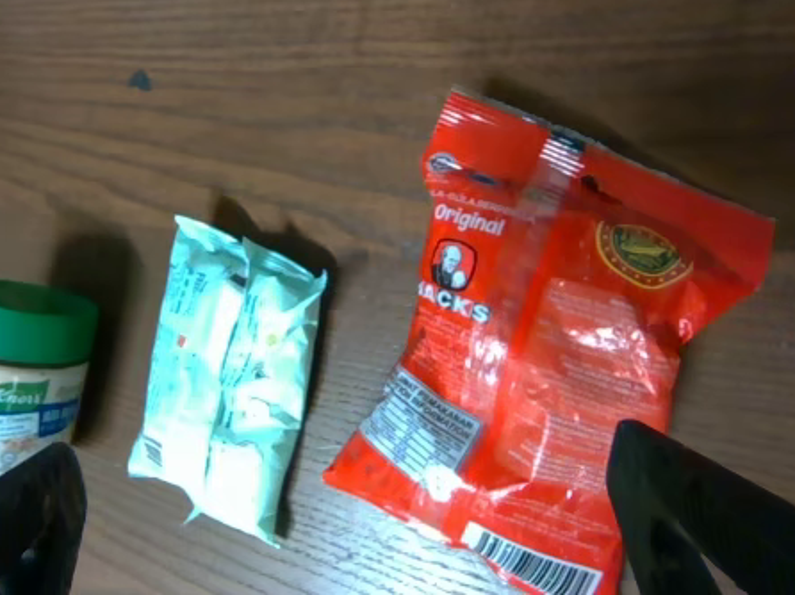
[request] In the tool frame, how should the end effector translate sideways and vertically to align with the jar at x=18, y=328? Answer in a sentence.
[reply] Go 13.6 cm left and 5.5 cm down.
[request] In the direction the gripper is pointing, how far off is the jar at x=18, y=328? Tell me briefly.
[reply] Roughly 14.4 cm.
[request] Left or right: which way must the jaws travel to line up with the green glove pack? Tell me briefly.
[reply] From what I can see, left.
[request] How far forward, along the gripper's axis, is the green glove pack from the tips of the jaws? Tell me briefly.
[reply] About 13.2 cm, forward only.
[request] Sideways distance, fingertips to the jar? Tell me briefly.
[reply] About 13.6 cm left.
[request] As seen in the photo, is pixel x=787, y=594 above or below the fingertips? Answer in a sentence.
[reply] Pixel x=787, y=594 appears below the fingertips in the photo.
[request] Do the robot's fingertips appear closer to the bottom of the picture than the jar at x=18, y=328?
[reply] Yes.
